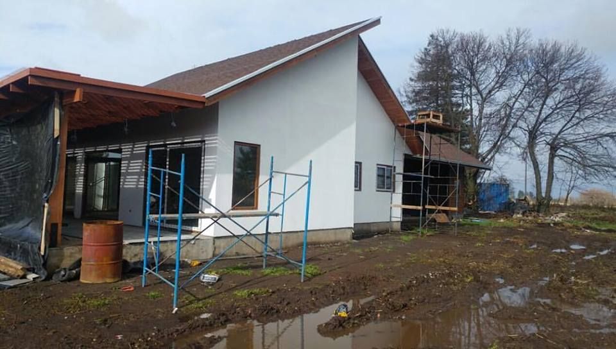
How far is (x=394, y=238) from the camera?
14852mm

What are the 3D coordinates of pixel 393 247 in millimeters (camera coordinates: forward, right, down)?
(12656, 2471, 2119)

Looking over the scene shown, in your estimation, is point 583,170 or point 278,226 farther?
point 583,170

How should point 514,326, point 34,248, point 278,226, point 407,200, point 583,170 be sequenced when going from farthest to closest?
point 583,170 → point 407,200 → point 278,226 → point 34,248 → point 514,326

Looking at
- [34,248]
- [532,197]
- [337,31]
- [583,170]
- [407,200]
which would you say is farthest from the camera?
[532,197]

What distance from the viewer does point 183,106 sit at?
8.92 meters

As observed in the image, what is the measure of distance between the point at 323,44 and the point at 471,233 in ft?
33.1

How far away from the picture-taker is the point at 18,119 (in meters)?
8.47

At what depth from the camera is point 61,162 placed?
7445 mm

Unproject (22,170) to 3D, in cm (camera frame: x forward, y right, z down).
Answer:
(830, -540, -8)

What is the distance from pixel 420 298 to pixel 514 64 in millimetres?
30669

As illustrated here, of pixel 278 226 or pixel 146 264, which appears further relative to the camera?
pixel 278 226

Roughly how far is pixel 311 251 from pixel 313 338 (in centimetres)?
594

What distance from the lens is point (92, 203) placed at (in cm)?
1415

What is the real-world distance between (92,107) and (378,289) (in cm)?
710

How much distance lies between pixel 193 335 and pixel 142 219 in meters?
7.02

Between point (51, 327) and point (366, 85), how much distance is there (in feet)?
41.9

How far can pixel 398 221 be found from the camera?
1731 centimetres

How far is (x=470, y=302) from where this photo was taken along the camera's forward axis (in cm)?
713

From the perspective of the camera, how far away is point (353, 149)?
13227 mm

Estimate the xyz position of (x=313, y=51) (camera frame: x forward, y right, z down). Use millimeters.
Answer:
(11531, 143, -3246)

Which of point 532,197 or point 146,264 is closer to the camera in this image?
point 146,264

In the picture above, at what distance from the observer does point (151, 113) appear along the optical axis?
32.7 feet
